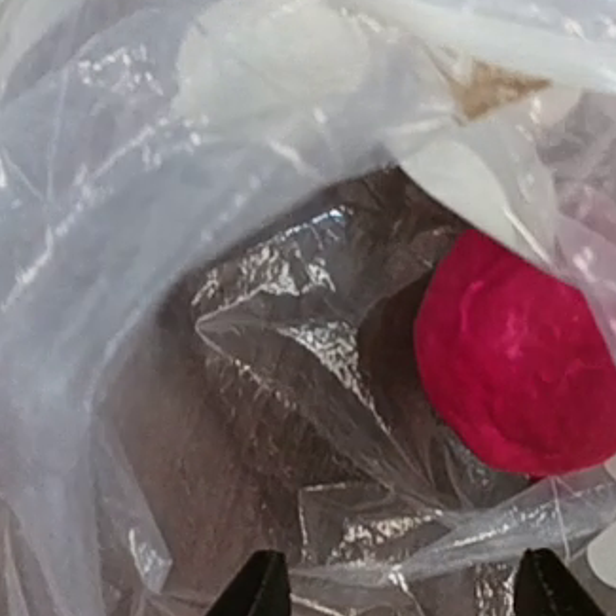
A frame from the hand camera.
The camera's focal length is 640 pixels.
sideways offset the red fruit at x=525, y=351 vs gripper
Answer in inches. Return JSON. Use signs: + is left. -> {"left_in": -1.2}
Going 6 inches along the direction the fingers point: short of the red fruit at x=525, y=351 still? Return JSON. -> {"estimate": false}
